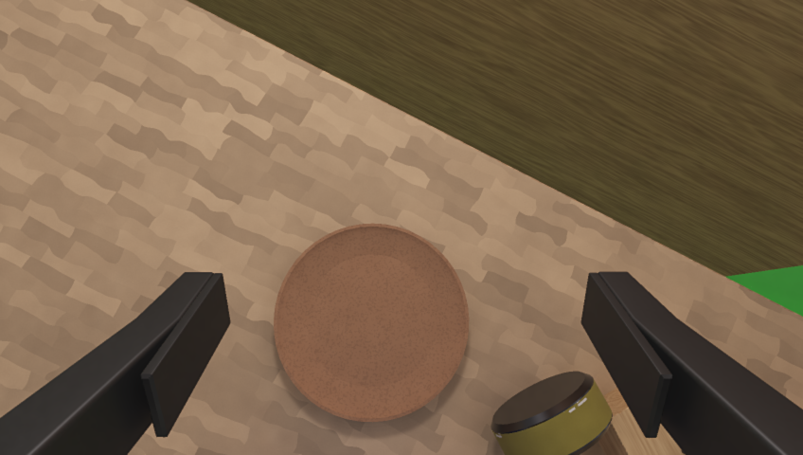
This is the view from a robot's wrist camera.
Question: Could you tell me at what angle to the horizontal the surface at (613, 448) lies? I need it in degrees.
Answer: 90

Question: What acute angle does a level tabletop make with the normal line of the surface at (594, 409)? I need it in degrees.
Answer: 59

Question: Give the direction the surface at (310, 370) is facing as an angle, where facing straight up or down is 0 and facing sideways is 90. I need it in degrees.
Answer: 21

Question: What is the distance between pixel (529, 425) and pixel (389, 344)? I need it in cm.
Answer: 12.8

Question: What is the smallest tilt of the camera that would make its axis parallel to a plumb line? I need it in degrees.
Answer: 12

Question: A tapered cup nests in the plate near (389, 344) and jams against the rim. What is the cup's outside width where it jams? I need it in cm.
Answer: 15.4

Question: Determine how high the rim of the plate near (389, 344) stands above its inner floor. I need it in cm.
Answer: 1.0

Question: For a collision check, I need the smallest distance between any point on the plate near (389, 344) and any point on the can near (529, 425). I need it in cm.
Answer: 4.2

